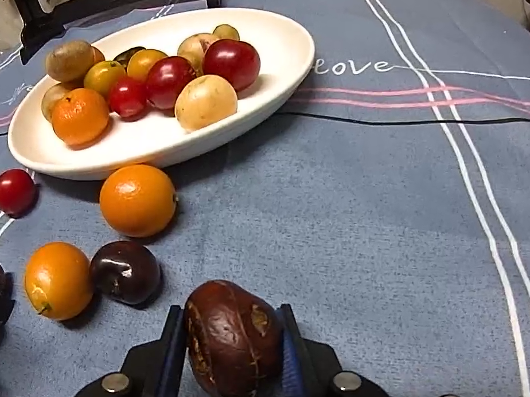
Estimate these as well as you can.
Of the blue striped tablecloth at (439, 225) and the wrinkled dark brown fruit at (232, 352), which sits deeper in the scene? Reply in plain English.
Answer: In terms of distance to the camera, between the blue striped tablecloth at (439, 225) and the wrinkled dark brown fruit at (232, 352) the larger belongs to the blue striped tablecloth.
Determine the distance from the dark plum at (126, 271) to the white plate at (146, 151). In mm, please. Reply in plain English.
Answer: The distance from the dark plum at (126, 271) to the white plate at (146, 151) is 65 mm.
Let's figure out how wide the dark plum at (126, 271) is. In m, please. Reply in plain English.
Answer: The true width of the dark plum at (126, 271) is 0.034 m.
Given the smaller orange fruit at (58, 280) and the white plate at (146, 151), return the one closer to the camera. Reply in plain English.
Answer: The nearer to the camera, of the smaller orange fruit at (58, 280) and the white plate at (146, 151), is the smaller orange fruit.
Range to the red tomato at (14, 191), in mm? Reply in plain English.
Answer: The red tomato at (14, 191) sits 204 mm from the camera.
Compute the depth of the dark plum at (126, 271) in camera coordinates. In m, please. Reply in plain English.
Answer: The distance between the lens and the dark plum at (126, 271) is 0.143 m.
